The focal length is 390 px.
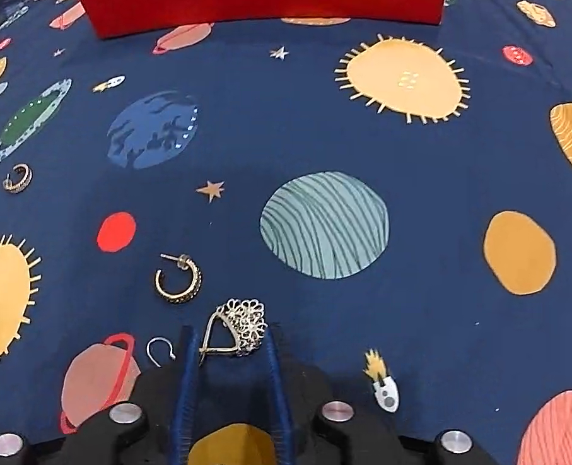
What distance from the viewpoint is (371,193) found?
154 mm

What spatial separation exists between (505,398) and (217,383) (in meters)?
0.10

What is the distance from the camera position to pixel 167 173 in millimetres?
169

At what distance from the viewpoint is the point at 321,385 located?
9.1 centimetres

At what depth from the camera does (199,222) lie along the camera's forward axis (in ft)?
0.51

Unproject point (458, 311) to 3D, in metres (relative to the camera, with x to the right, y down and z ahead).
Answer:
(0.062, 0.027, 0.127)

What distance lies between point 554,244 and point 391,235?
0.07 m

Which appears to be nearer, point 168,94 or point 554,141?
point 554,141

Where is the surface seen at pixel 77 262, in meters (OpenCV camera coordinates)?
(-0.089, 0.013, 0.150)

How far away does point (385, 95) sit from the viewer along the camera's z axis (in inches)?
7.06

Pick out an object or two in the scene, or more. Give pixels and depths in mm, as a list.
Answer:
- navy bedsheet [451,197]: 149 mm

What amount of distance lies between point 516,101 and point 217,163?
16.0cm

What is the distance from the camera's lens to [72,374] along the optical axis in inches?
4.93

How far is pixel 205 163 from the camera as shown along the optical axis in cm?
17.0

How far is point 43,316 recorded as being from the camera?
0.14 m

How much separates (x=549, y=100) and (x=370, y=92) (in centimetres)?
10.9

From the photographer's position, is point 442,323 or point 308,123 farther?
point 308,123

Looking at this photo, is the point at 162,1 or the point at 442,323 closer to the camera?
the point at 442,323
